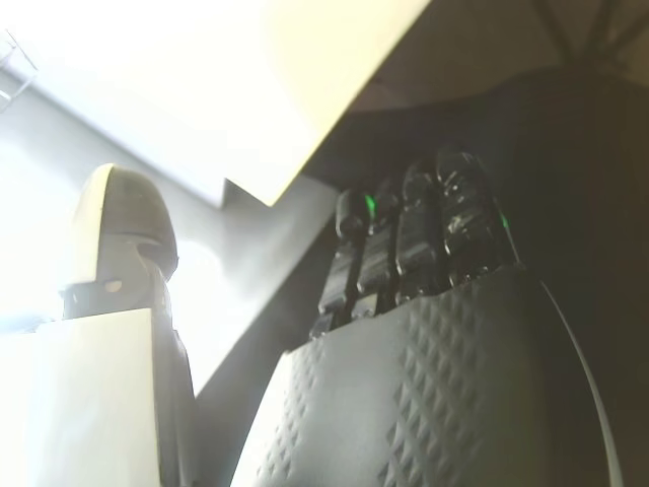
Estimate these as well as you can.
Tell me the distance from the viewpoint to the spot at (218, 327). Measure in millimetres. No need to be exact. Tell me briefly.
Its depth is about 408 millimetres.
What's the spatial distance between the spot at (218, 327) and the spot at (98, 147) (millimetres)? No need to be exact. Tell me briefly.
About 243 millimetres apart.
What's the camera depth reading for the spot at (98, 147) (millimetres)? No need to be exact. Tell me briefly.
It's 368 millimetres away.
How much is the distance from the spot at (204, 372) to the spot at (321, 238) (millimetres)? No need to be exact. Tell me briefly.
roughly 218 millimetres
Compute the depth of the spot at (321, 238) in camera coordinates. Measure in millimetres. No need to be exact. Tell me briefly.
About 447 millimetres.
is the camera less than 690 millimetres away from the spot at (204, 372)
Yes
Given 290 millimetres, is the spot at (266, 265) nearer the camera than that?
No
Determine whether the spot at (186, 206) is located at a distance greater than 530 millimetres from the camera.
No
